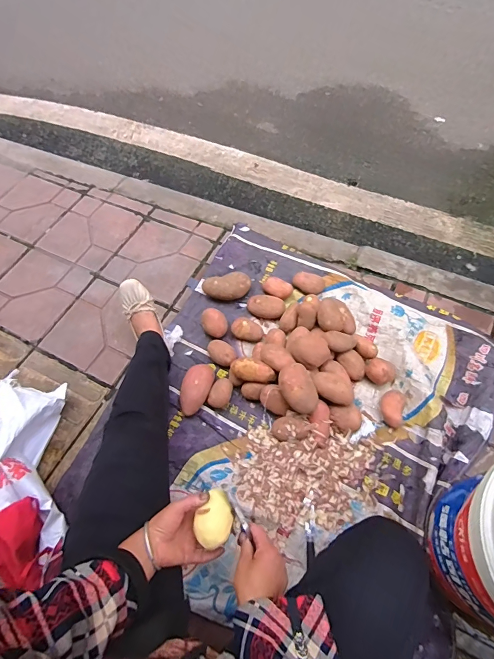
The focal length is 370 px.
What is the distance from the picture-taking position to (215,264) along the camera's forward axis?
1.218m

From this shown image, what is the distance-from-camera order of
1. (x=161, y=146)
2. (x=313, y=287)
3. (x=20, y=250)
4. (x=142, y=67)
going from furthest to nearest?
(x=142, y=67) → (x=161, y=146) → (x=20, y=250) → (x=313, y=287)

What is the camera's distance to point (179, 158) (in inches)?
62.59

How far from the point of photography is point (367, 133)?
5.165 ft

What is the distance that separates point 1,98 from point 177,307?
1625 mm

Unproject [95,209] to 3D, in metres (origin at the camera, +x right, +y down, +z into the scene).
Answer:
(-0.572, -0.453, 1.388)

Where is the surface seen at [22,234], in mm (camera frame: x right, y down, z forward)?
(-813, -344, 1331)

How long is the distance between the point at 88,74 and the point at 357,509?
2.275m

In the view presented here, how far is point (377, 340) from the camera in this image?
105.8 centimetres

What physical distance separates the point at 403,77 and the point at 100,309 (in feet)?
5.768

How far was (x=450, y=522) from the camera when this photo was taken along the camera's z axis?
678 mm

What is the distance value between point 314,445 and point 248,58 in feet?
6.359

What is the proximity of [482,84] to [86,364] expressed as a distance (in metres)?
2.042

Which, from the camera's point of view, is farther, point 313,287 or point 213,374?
point 313,287

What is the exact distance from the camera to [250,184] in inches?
58.04

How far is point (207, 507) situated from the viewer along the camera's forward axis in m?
0.577

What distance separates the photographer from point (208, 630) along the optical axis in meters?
0.747

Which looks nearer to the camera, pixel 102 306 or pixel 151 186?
pixel 102 306

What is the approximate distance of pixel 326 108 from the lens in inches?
65.94

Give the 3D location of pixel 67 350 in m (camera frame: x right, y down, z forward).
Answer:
(-0.544, 0.065, 1.109)

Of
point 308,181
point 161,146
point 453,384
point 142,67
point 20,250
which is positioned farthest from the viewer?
point 142,67

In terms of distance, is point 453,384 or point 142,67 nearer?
point 453,384

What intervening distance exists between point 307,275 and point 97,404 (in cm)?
71.8
